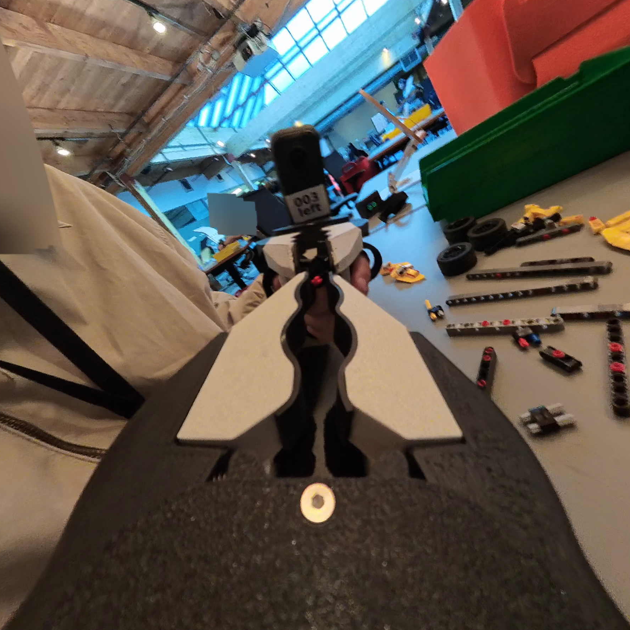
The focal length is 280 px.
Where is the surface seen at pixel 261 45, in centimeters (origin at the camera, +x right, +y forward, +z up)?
(-70.4, 376.7, 367.2)

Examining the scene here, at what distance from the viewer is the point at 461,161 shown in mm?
387

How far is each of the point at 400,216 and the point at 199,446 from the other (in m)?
0.724

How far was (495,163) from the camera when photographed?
1.247 feet

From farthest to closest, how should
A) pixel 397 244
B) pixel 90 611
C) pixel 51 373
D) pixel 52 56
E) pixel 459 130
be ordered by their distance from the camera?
pixel 52 56
pixel 459 130
pixel 397 244
pixel 51 373
pixel 90 611

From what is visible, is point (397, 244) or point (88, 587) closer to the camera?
point (88, 587)

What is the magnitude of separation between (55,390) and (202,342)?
12.6 cm

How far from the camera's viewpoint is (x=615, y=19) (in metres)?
0.422

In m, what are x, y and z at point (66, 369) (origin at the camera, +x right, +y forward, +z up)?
(-0.207, 0.249, -0.045)

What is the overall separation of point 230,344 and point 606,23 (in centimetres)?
76.6

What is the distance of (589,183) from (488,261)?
170 millimetres

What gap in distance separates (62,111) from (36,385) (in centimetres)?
527.8

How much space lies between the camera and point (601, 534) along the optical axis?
0.397 feet

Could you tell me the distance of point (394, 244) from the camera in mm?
559

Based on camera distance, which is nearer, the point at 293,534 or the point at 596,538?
the point at 293,534

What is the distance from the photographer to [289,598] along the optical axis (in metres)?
0.041

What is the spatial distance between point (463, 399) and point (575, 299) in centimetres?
22.7

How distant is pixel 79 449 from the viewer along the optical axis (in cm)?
23.0

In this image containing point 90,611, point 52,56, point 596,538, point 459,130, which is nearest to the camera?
point 90,611

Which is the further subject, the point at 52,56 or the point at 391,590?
the point at 52,56

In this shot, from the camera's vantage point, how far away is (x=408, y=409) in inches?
2.75

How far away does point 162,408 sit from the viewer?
73 mm

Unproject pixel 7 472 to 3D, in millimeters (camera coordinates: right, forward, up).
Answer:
(-199, 196, -102)
